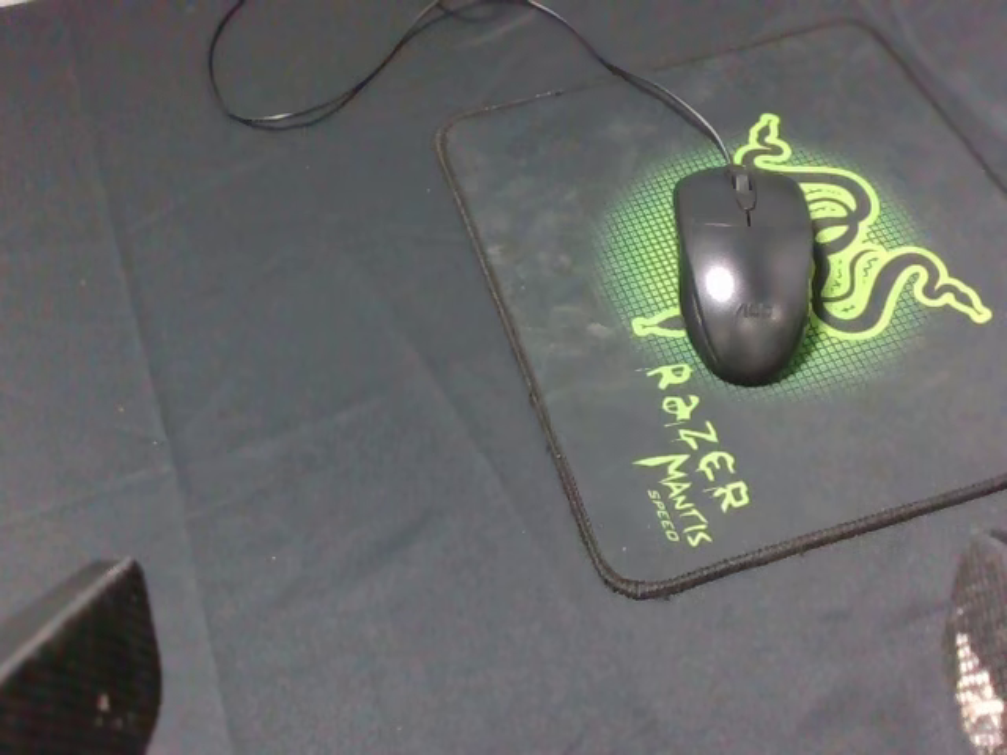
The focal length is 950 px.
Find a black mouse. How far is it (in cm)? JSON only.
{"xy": [746, 236], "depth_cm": 40.1}
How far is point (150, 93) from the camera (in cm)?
52.4
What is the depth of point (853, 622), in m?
0.351
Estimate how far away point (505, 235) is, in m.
0.455
